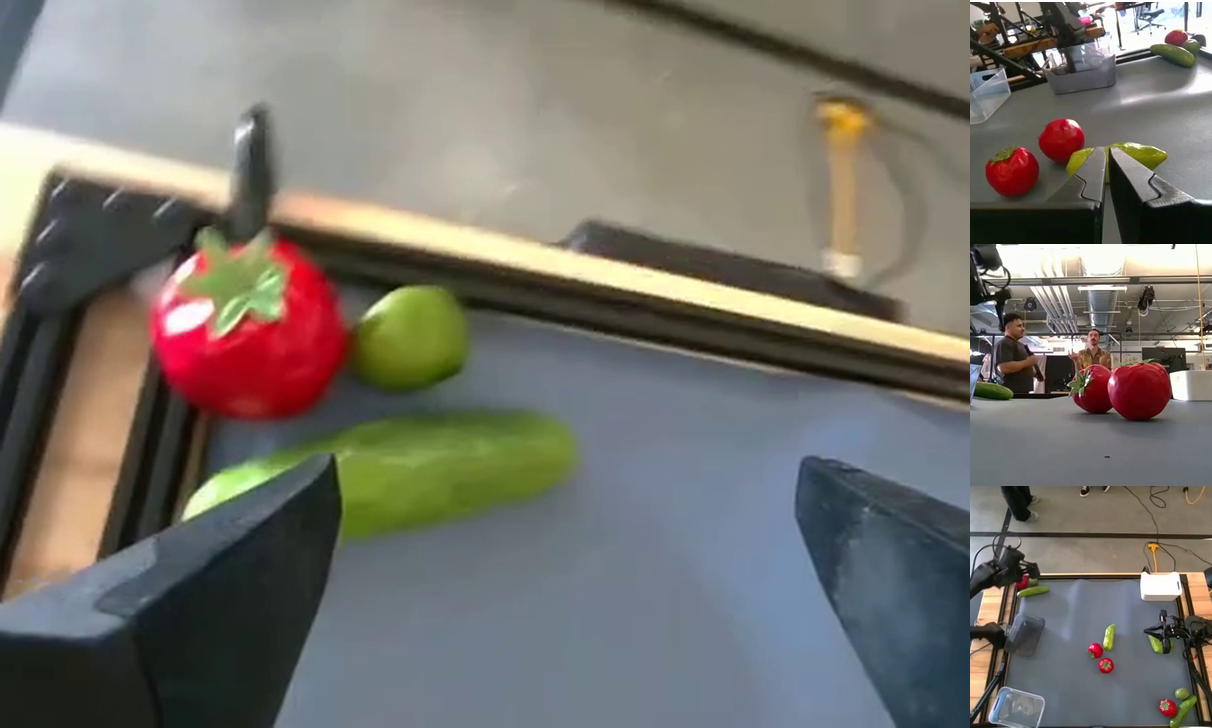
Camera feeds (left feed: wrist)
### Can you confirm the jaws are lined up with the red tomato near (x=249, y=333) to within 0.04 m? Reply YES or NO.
NO

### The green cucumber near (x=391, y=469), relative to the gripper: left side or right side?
left

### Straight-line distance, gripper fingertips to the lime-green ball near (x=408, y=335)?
0.178 m

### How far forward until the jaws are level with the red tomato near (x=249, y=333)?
0.121 m

